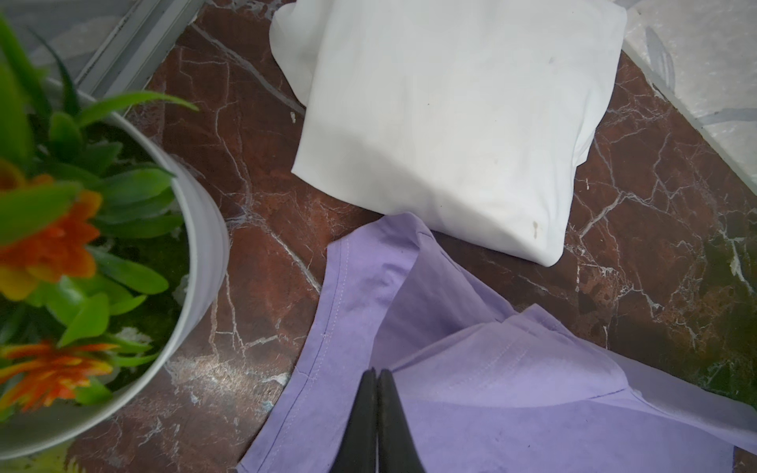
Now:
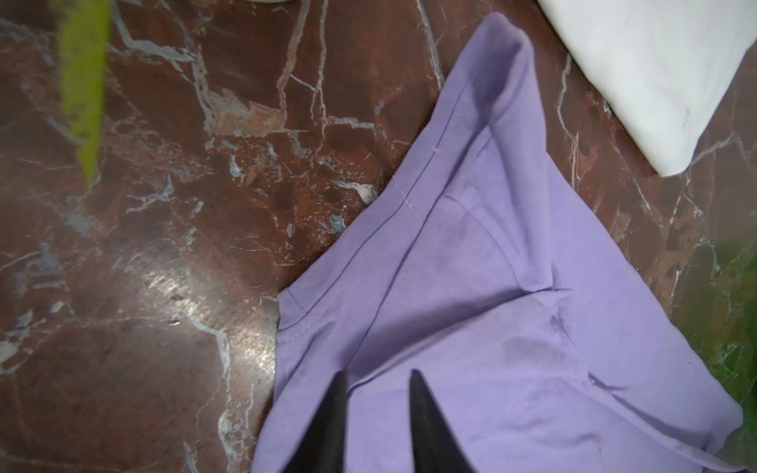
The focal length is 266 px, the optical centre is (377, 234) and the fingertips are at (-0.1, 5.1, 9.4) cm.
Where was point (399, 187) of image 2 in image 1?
[301, 370]
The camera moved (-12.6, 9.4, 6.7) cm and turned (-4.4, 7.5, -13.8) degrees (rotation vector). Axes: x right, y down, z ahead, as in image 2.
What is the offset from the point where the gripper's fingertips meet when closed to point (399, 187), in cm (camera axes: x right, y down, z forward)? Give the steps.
Match in image 1: (301, 370)
Lens distortion: small
Without the rotation = (301, 370) rotated by (4.4, -7.5, 13.8) degrees = (236, 326)
Shift in x = 236 - 399 = -163 px
Pixels from centre = 236 - 377 = -141 px
Depth = (focal length · move right - pixels from centre · move ahead) / shift = (266 · (-12.6) - (-141) · 6.7) / (-163) = (-3351.6 - (-944.7)) / (-163) = -2406.9 / (-163) = 14.8 cm
Right of the camera = (x - centre x) · depth / focal length = (399 - 377) · 14.8 / 266 = 1.2 cm
Down from the camera = (y - centre y) · depth / focal length = (187 - 234) · 14.8 / 266 = -2.6 cm
Offset = (right, down, depth) - fingertips = (1.2, -2.6, 14.8) - (-0.1, 5.1, 9.4) = (1.3, -7.7, 5.4) cm
Is that point where the fingertips would close? no
